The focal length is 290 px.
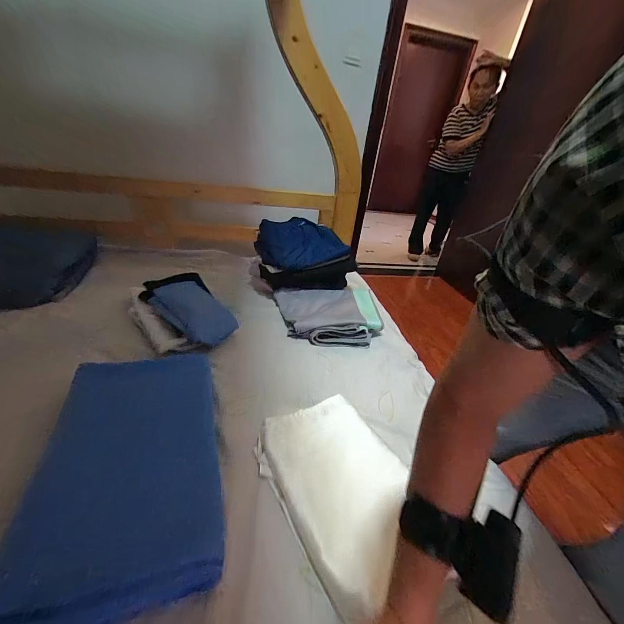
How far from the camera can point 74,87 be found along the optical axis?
620mm

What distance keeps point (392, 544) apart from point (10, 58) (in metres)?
1.06

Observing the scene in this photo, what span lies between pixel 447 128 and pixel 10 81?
1.40 meters

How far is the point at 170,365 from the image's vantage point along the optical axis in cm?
57.1

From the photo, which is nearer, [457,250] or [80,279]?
[80,279]

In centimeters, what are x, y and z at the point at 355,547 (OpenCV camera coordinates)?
(5.4, 29.3, 36.0)

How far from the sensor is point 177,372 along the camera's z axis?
1.853ft

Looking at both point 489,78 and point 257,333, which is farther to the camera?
point 489,78

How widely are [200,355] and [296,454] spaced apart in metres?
0.30

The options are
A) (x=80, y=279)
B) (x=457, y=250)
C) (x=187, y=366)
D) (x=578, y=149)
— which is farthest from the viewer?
(x=457, y=250)

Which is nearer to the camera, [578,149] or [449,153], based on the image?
[578,149]

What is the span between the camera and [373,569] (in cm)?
34.3

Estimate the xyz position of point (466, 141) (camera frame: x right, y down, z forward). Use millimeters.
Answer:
(691, -762, 1293)

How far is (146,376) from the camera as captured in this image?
20.85 inches

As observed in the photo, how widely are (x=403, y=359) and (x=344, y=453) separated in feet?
0.97

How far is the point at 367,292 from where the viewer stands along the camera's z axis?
0.88m

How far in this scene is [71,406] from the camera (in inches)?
17.56

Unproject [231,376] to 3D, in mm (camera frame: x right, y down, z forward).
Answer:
(-168, 136, 608)

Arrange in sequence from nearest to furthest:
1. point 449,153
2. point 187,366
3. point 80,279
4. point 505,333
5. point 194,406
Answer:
point 505,333
point 194,406
point 187,366
point 80,279
point 449,153

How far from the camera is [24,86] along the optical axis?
2.049ft

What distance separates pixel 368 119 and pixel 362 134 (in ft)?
0.23

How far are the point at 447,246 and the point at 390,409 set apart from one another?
1550 mm

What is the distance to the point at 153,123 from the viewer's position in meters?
0.70
